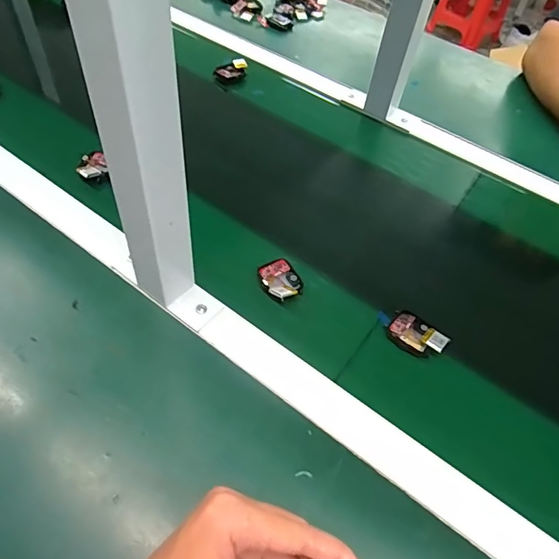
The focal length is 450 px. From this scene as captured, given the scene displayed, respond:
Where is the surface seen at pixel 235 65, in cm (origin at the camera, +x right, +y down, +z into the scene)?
(-6.9, -33.4, 69.6)

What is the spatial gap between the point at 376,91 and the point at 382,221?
0.210 metres

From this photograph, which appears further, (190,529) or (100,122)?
(100,122)

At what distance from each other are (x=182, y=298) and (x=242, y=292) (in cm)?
5.9

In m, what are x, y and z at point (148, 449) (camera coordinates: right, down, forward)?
(-0.102, 0.133, 0.348)

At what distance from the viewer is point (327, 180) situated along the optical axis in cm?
57.6

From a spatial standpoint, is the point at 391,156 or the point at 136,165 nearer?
the point at 136,165

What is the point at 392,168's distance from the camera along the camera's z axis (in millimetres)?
606

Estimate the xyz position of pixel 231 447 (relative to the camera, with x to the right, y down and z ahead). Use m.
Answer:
(-0.038, 0.133, 0.354)

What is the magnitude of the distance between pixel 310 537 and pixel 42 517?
0.646 feet

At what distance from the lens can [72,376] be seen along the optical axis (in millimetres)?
376

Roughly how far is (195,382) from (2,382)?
15.7 cm

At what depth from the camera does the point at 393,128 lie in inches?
25.88

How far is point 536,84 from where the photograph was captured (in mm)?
732

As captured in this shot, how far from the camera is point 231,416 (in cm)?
36.7

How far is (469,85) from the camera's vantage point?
75.5 cm

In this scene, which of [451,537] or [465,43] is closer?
[451,537]

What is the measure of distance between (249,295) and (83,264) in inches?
6.48

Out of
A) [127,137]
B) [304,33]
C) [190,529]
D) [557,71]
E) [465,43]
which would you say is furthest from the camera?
[465,43]

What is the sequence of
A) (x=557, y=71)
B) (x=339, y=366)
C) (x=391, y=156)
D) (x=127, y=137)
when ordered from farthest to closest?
(x=557, y=71) → (x=391, y=156) → (x=339, y=366) → (x=127, y=137)

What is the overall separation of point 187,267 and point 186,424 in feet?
0.459

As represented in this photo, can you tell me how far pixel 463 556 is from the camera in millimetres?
320

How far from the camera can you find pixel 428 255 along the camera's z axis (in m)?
0.535
